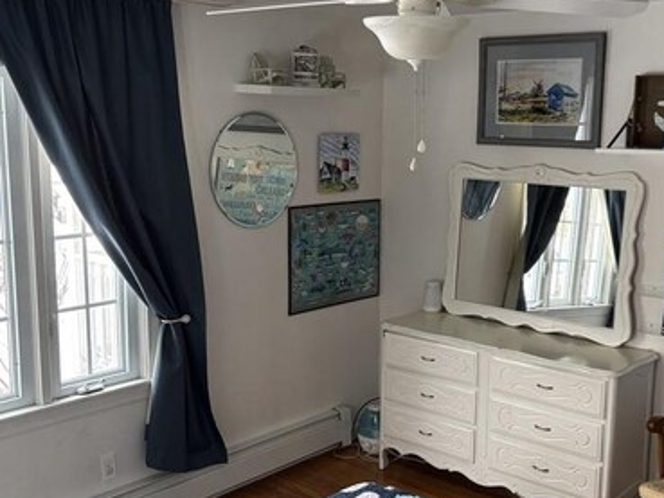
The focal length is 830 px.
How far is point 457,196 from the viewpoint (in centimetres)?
444

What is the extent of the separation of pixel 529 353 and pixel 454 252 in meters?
0.85

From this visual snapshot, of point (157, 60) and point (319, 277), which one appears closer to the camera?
point (157, 60)

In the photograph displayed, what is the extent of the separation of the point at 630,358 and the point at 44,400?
256 cm

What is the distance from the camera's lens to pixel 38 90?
3225 millimetres

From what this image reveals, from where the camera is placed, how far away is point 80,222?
3612 mm

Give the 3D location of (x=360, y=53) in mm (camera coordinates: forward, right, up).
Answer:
(4601, 163, 1088)

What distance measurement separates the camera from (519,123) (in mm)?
4157

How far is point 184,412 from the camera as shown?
3.81 m

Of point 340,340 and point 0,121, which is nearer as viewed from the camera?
point 0,121

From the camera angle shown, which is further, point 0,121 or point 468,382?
point 468,382

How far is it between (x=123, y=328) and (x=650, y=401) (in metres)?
2.46

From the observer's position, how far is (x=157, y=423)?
3.75m

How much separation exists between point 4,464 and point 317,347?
176 centimetres

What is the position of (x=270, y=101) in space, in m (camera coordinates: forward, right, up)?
(4.15, -0.30, 0.73)

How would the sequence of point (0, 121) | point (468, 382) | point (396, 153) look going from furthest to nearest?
point (396, 153)
point (468, 382)
point (0, 121)

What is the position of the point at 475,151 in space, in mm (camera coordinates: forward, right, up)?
(4385, 770, 519)

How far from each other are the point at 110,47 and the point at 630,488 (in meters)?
3.01

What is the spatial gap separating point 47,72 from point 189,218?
2.91 feet

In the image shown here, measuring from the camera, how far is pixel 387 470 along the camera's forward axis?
14.6 ft

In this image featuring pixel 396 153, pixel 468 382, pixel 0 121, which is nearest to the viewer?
pixel 0 121

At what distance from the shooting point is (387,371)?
4.34 metres

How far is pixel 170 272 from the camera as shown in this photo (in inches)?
148
